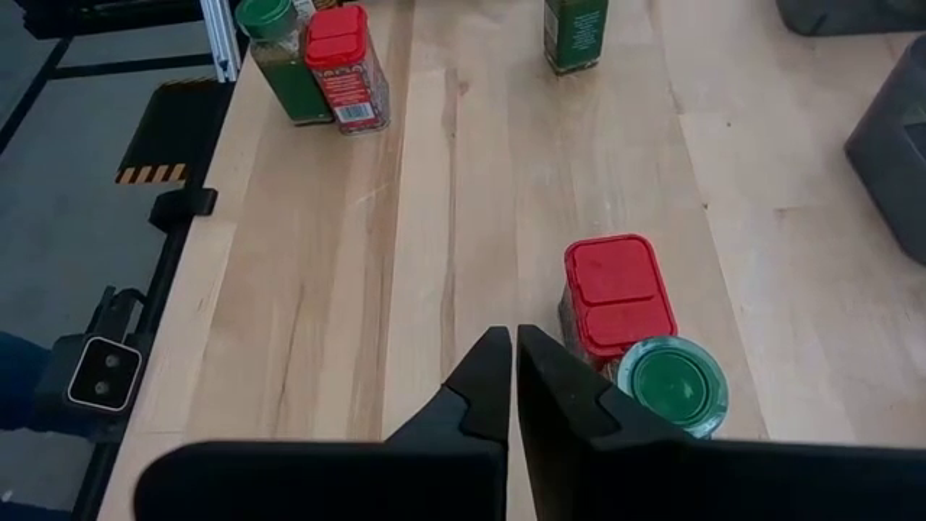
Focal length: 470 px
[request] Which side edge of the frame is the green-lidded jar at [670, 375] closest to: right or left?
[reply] right
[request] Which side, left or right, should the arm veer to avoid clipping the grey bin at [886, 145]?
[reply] left
